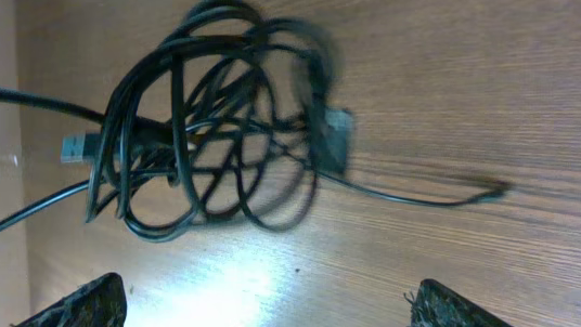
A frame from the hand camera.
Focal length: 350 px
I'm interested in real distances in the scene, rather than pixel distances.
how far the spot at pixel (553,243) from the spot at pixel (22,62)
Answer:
~95.1cm.
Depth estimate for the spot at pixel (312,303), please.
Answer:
~34.3cm.
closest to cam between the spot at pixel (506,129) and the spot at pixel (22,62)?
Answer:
The spot at pixel (506,129).
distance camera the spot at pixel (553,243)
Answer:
~23.5cm.
